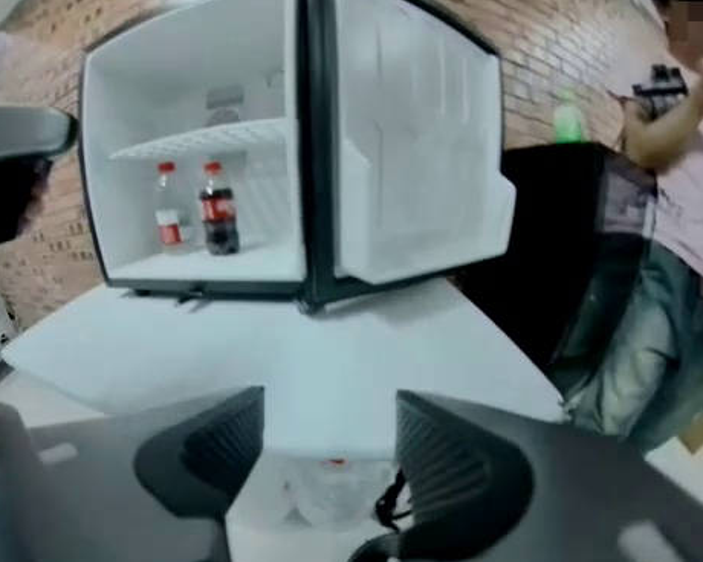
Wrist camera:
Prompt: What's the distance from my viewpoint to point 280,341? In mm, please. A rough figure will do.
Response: 269 millimeters

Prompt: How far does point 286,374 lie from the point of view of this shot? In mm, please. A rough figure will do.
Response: 221 millimeters

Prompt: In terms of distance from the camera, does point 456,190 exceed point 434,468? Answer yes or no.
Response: Yes

